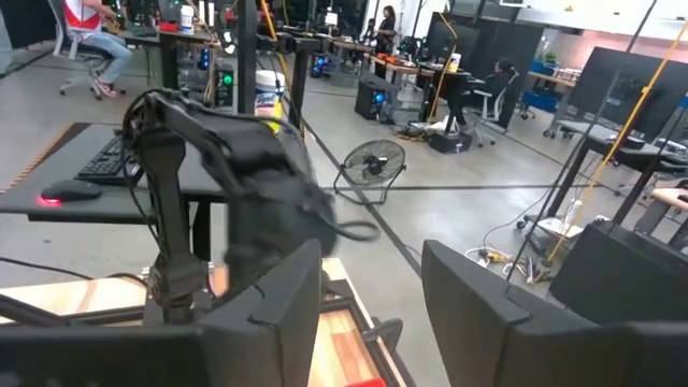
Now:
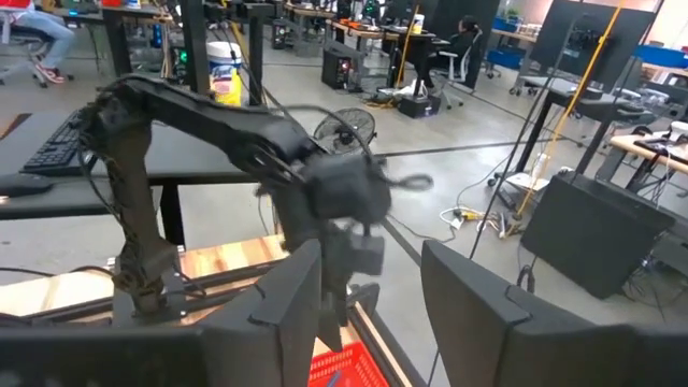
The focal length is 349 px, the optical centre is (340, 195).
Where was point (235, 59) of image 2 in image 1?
[279, 88]
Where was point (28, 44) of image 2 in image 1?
[91, 61]
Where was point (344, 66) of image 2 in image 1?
[378, 98]
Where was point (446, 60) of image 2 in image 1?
[480, 99]
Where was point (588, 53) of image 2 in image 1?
[631, 102]
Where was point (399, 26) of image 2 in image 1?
[435, 63]
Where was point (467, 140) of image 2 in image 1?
[497, 179]
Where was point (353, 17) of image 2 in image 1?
[390, 52]
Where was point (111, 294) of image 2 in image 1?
[143, 302]
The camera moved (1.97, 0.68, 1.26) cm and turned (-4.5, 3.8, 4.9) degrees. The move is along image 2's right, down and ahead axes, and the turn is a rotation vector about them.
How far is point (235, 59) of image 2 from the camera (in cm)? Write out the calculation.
In image 1: (279, 88)
Lens distortion: small
Without the rotation = (279, 88) rotated by (4.5, -3.8, -4.9) degrees = (242, 62)
Disparity in x = 242 - 235 = 7 px, too small to triangulate
Depth by eye ≈ 116.1 cm
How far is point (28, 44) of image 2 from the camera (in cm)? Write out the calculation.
In image 1: (91, 61)
Lens distortion: small
Without the rotation = (91, 61) rotated by (4.5, -3.8, -4.9) degrees = (32, 45)
Disparity in x = 32 - 28 = 4 px, too small to triangulate
Depth by eye ≈ 374.5 cm
